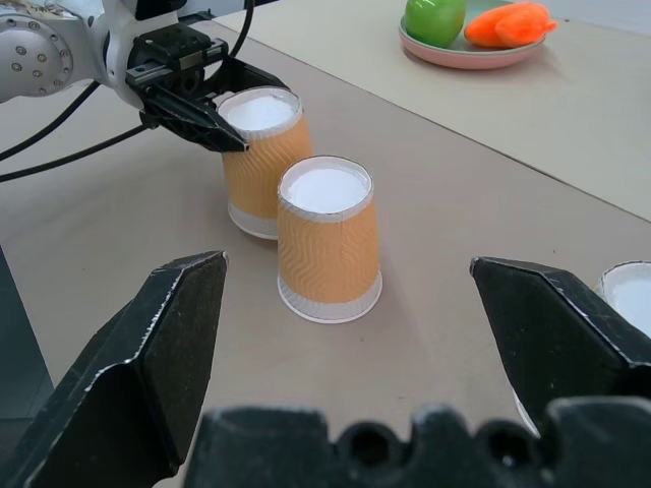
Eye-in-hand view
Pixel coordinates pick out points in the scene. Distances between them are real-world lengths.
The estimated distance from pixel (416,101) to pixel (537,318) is 431 mm.
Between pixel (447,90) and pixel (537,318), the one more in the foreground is pixel (537,318).
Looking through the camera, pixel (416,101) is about 462 mm away.
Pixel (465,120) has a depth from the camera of 430 mm.
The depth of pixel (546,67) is 515 mm.
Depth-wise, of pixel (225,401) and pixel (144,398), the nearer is pixel (144,398).
